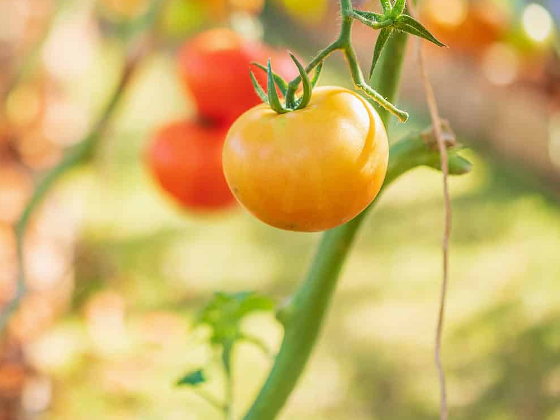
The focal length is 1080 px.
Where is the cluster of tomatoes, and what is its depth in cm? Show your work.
Location: (216, 112)
Edge pixels: (177, 201), (239, 35)
Apparent size = √((239 - 177)² + (201 - 35)²) = 177 px
Real size ≈ 10.9 cm
Distance from the camera = focal length · real size / apparent size = 1080 · 10.9 / 177 = 66.5 cm
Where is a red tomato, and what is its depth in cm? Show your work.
Location: (227, 71)
Edge pixels: (182, 78), (292, 63)
Apparent size = √((292 - 182)² + (78 - 63)²) = 111 px
Real size ≈ 6.6 cm
Distance from the camera = focal length · real size / apparent size = 1080 · 6.6 / 111 = 64.2 cm
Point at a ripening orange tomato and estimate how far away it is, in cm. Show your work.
Location: (308, 160)
Edge pixels: (227, 181), (386, 141)
Apparent size = √((386 - 227)² + (181 - 141)²) = 164 px
Real size ≈ 5.9 cm
Distance from the camera = focal length · real size / apparent size = 1080 · 5.9 / 164 = 38.9 cm
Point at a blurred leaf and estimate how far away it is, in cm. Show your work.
Location: (230, 313)
Edge pixels: (196, 325), (265, 295)
Apparent size = √((265 - 196)² + (325 - 295)²) = 75 px
Real size ≈ 3.5 cm
Distance from the camera = focal length · real size / apparent size = 1080 · 3.5 / 75 = 50.4 cm
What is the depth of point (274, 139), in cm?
38.8
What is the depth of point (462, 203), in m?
1.034
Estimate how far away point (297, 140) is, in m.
0.387
